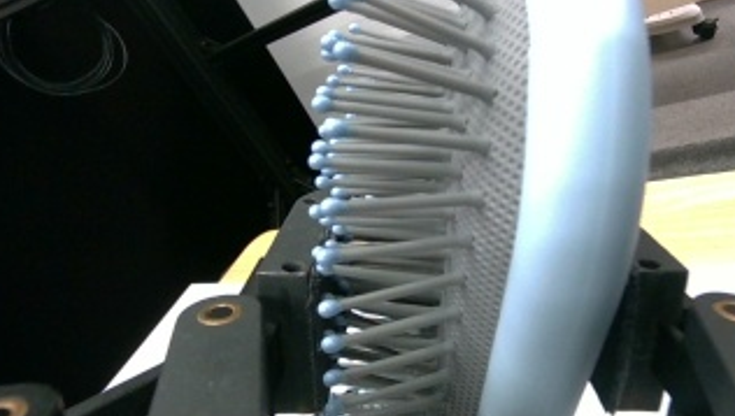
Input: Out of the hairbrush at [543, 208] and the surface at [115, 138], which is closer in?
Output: The hairbrush at [543, 208].
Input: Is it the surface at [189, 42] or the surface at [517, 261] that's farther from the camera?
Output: The surface at [189, 42].
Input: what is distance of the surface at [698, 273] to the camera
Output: Roughly 0.241 metres.
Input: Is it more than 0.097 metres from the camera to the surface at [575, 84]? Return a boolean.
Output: False
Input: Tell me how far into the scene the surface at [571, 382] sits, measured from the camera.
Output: Roughly 0.068 metres.
